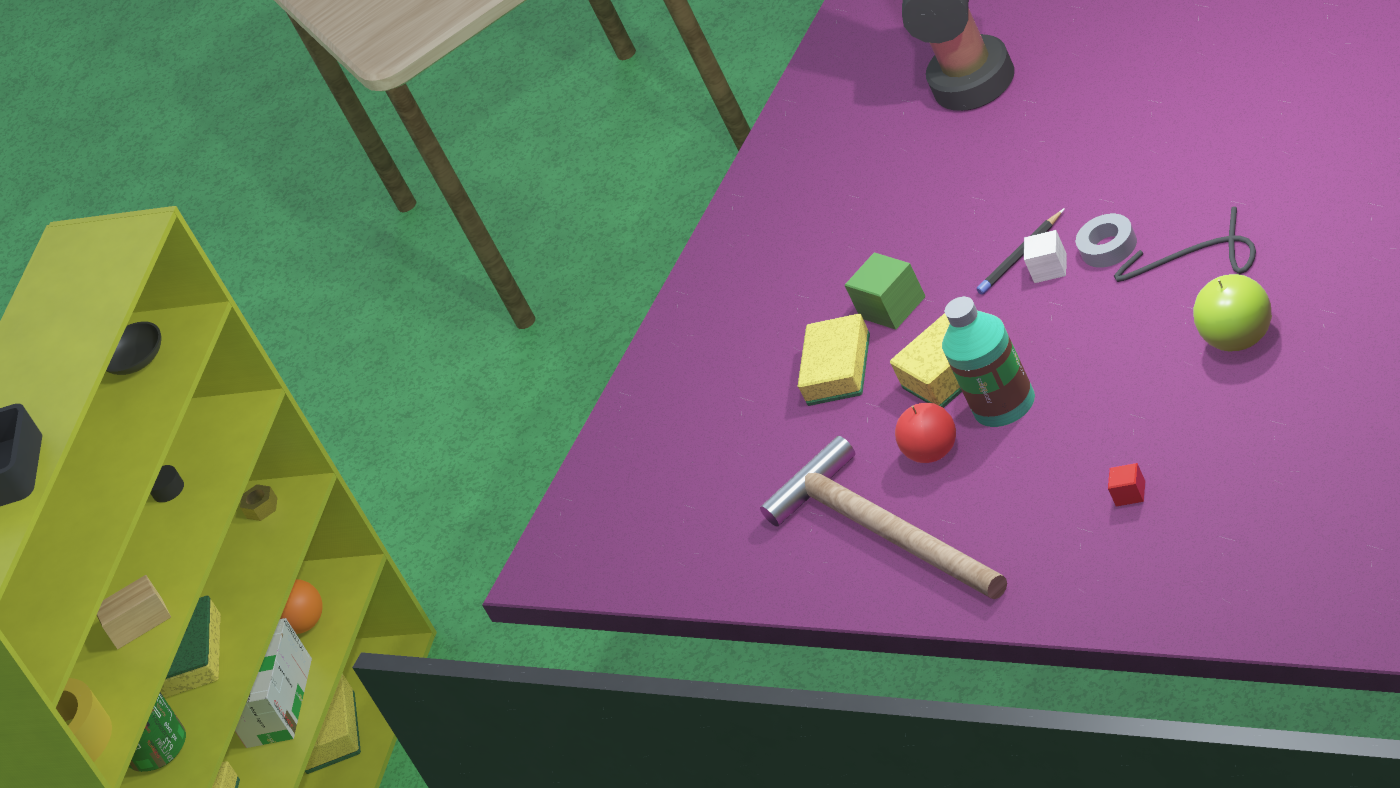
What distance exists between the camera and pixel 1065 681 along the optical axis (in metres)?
5.046

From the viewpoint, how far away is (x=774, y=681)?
5226 mm

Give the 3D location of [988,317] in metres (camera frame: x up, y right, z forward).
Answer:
(0.076, 0.285, 4.375)

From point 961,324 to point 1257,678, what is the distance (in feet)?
1.646

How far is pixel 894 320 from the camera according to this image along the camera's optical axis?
4582mm

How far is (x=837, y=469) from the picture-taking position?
4.455 meters

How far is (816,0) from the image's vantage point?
6.172 m

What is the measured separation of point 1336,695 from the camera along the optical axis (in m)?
4.873

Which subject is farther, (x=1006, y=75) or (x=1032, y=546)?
(x=1006, y=75)

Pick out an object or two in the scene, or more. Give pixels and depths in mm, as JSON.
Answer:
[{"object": "bottle", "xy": [986, 365], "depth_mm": 4368}]

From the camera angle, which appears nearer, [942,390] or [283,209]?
[942,390]

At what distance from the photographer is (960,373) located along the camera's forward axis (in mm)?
4384

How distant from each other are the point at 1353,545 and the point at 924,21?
35.22 inches

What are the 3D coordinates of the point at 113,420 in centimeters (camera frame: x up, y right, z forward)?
(-3.0, -67.1, 506.5)

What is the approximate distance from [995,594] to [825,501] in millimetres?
250

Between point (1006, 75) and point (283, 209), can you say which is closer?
point (1006, 75)

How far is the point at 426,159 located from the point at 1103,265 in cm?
140.5

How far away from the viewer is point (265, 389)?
5.245 meters
